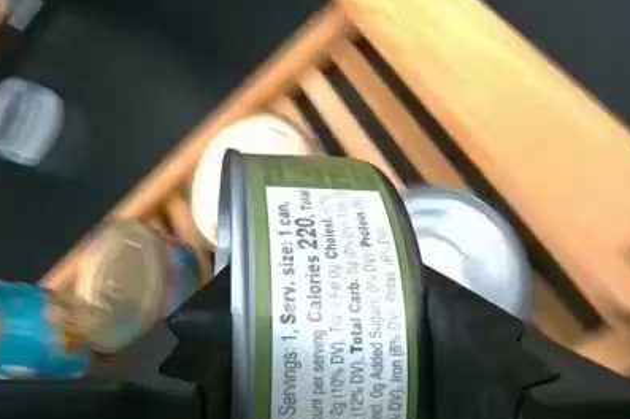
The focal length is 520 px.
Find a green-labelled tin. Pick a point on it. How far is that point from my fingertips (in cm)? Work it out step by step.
Where the fingertips would meet: pixel (320, 289), depth: about 11.0 cm
Green-labelled tin: pixel (319, 251), depth: about 8.7 cm
Ahead = object depth - fingertip depth = 8.7 - 11.0 = -2.3 cm
Right of the fingertips: about -0.2 cm
Down from the fingertips: about -1.0 cm
Total distance = sqrt(ahead^2 + right^2 + down^2) = sqrt((-2.3)^2 + (-0.2)^2 + (-1.0)^2) = 2.5 cm
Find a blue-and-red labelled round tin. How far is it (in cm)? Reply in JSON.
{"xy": [138, 273], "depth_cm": 28.4}
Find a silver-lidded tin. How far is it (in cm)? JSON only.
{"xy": [470, 248], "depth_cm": 20.7}
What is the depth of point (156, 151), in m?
0.421
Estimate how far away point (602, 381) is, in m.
0.060
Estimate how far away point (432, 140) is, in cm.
28.0
